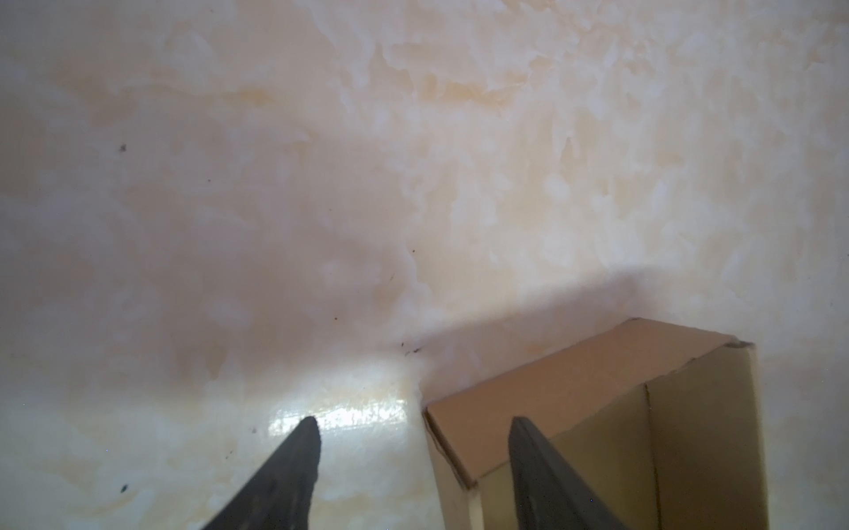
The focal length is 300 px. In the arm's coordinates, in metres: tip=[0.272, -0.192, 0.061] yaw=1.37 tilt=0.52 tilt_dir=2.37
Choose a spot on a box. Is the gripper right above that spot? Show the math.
Box: at (574, 390)
Going straight down, the gripper lands at: (383, 370)
Error right in the picture ≈ 0.085 m
Error up in the picture ≈ -0.007 m
Picture right, in the arm's axes = (cos(yaw), sin(yaw)) = (cos(1.37), sin(1.37)) = (0.199, 0.980)
Picture up, in the arm's axes = (-sin(yaw), cos(yaw)) = (-0.980, 0.199)
Move = error right × picture right + error up × picture up = 0.085 × (0.199, 0.980) + (-0.007) × (-0.980, 0.199) = (0.024, 0.082) m
New position = tip + move = (0.272, -0.192) + (0.024, 0.082) = (0.296, -0.110) m
Distance to move = √(0.024² + 0.082²) = 0.085 m
Lined up (within 0.02 m)? 0.085 ≥ 0.02, so no
